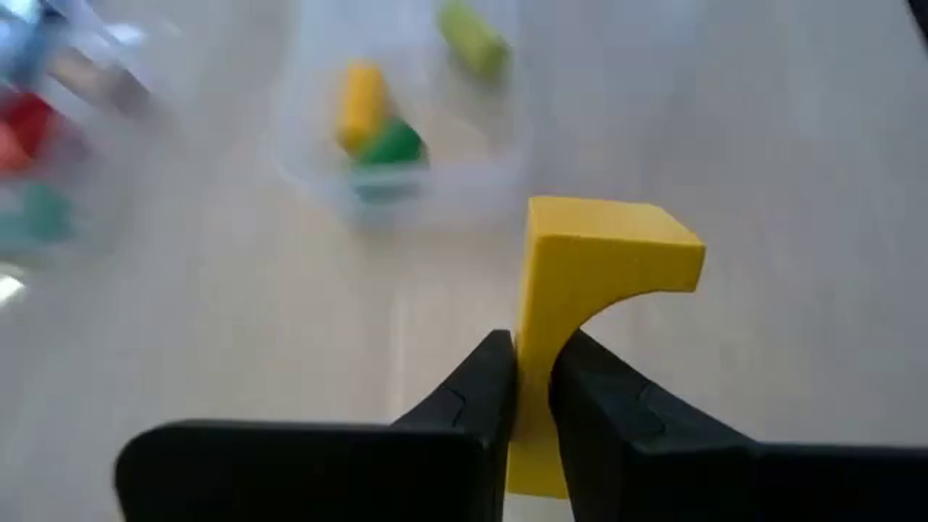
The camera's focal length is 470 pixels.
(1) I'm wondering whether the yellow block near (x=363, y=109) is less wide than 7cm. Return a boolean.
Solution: True
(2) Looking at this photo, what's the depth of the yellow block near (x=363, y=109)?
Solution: About 31.9cm.
